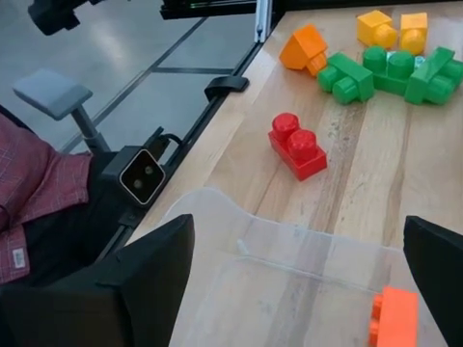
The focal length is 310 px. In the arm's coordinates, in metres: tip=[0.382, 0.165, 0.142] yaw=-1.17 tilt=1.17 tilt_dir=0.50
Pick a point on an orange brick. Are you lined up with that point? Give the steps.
Orange brick: at (395, 319)
Where the gripper would land if lowered straight down: below the picture
Error right in the picture ≈ 0.036 m
Error up in the picture ≈ 0.000 m
Picture right, in the arm's axes = (cos(yaw), sin(yaw)) = (cos(-1.17), sin(-1.17)) = (0.390, -0.921)
Picture up, in the arm's axes = (-sin(yaw), cos(yaw)) = (0.921, 0.390)
Move = error right × picture right + error up × picture up = 0.036 × (0.390, -0.921) + 0.000 × (0.921, 0.390) = (0.014, -0.033) m
Target = tip + move = (0.382, 0.165) + (0.014, -0.033) = (0.396, 0.132) m
Length of the move = √(0.014² + (-0.033)²) = 0.036 m
Lined up (within 0.02 m)? 0.036 ≥ 0.02, so no
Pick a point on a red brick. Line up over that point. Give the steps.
Red brick: at (297, 146)
Where the gripper would land if lowered straight down: below the picture
Error right in the picture ≈ -0.007 m
Error up in the picture ≈ 0.155 m
Picture right, in the arm's axes = (cos(yaw), sin(yaw)) = (cos(-1.17), sin(-1.17)) = (0.390, -0.921)
Picture up, in the arm's axes = (-sin(yaw), cos(yaw)) = (0.921, 0.390)
Move = error right × picture right + error up × picture up = -0.007 × (0.390, -0.921) + 0.155 × (0.921, 0.390) = (0.140, 0.067) m
Target = tip + move = (0.382, 0.165) + (0.140, 0.067) = (0.522, 0.232) m
Length of the move = √(0.140² + 0.067²) = 0.155 m
Lined up already (within 0.02 m)? 0.155 ≥ 0.02, so no
